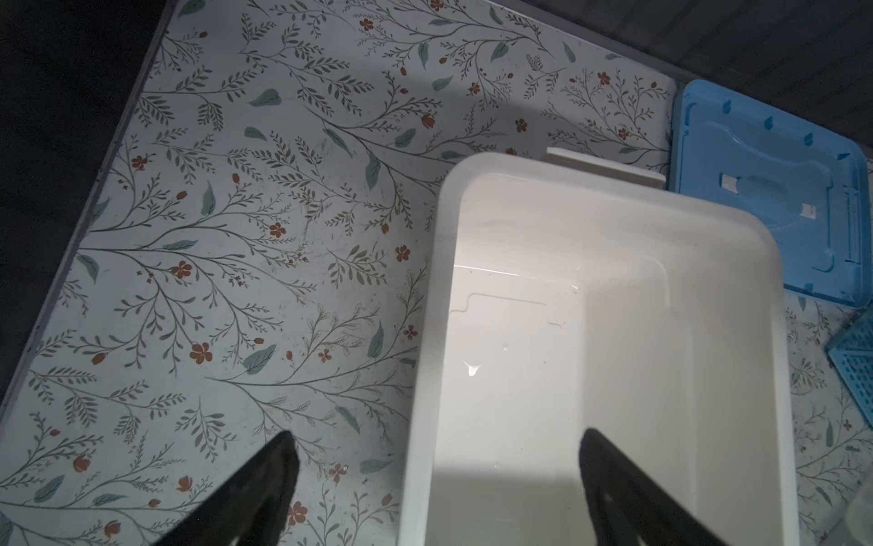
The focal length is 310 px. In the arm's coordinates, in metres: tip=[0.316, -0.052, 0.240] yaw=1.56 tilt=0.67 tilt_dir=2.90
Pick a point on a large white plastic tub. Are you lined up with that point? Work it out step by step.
Large white plastic tub: pixel (604, 308)
Spot straight below the gripper: (412, 405)
Error right in the picture ≈ 0.230 m
Error up in the picture ≈ 0.057 m
Picture right, in the arm's axes = (cos(yaw), sin(yaw)) = (cos(1.56), sin(1.56)) = (0.011, 1.000)
Picture up, in the arm's axes = (-sin(yaw), cos(yaw)) = (-1.000, 0.011)
Move = error right · picture right + error up · picture up = 0.230 · (0.011, 1.000) + 0.057 · (-1.000, 0.011) = (-0.054, 0.231) m
Goal = tip + move = (0.316, -0.052) + (-0.054, 0.231) = (0.262, 0.179) m
Length of the move = √((-0.054)² + 0.231²) = 0.237 m
Lined up (within 0.02 m)? 0.237 ≥ 0.02, so no
